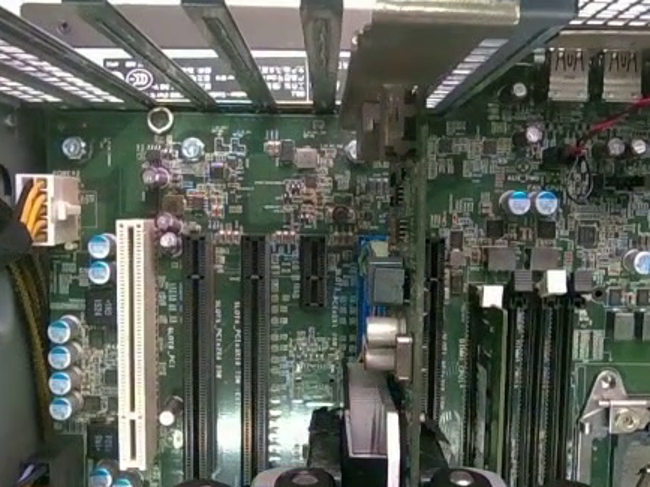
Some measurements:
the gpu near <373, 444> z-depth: 11.9 cm
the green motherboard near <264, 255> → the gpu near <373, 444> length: 9.8 cm
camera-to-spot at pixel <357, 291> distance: 21.0 cm
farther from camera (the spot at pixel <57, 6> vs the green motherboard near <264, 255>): The green motherboard near <264, 255>
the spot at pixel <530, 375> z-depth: 20.9 cm
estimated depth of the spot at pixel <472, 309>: 20.9 cm
